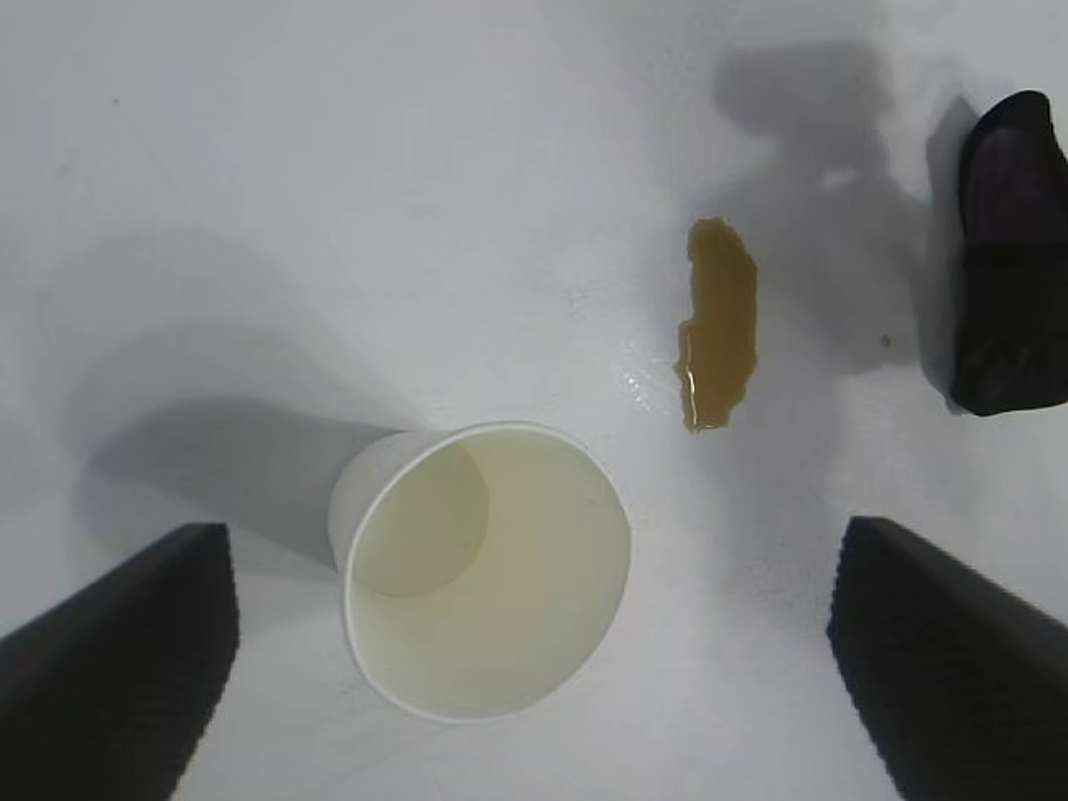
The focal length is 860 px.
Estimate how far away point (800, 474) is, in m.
0.327
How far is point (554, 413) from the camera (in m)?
0.282
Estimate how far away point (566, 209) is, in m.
0.282
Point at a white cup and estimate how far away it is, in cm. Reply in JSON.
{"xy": [479, 538], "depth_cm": 27.2}
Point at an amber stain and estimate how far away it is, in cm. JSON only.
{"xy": [718, 341], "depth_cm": 30.9}
